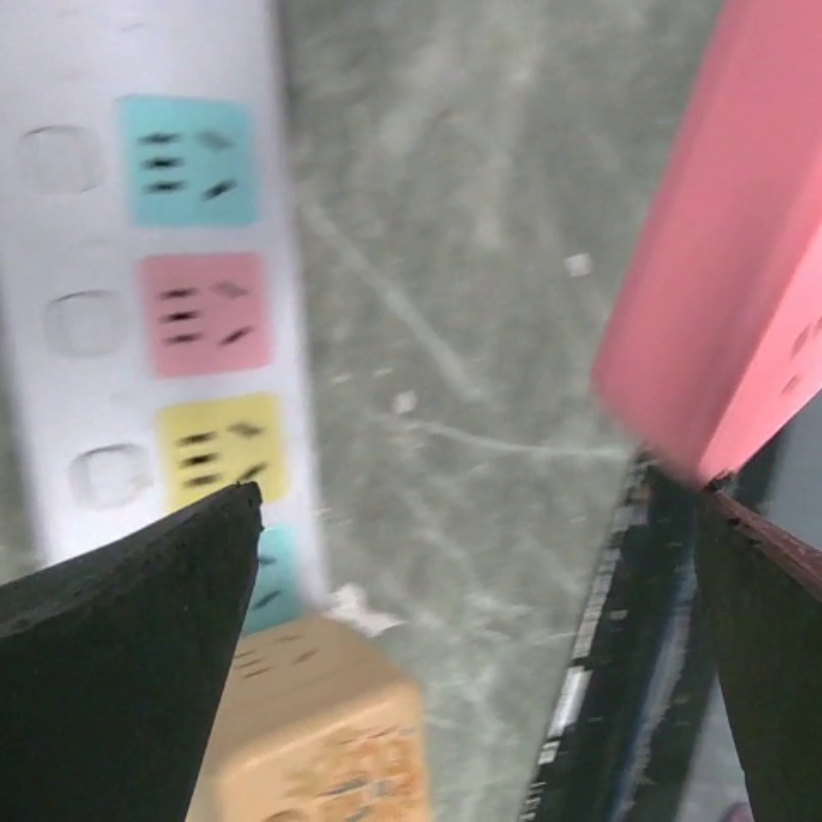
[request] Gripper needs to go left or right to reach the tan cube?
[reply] Left
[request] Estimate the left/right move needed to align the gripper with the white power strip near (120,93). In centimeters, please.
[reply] Left: 10 centimeters
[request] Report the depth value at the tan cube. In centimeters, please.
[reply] 18 centimeters
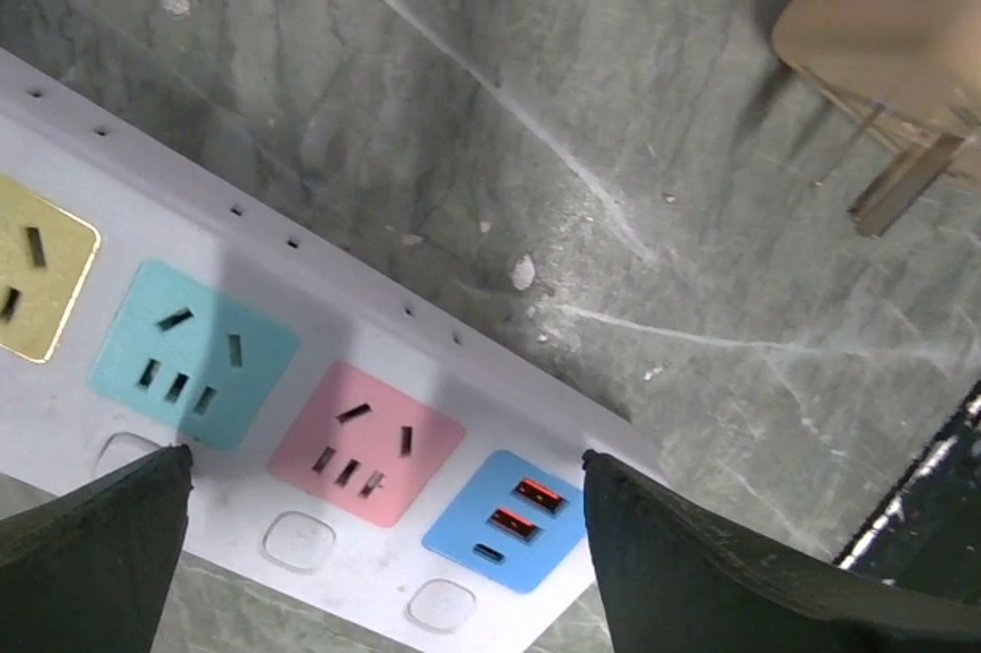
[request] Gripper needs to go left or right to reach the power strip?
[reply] Left
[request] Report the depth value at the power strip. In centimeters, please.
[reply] 13 centimeters
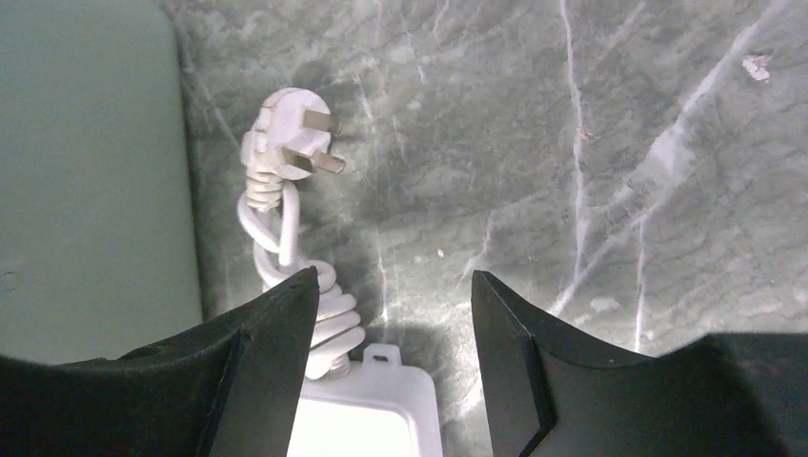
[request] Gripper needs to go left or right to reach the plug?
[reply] Left
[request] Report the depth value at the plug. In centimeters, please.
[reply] 15 centimeters
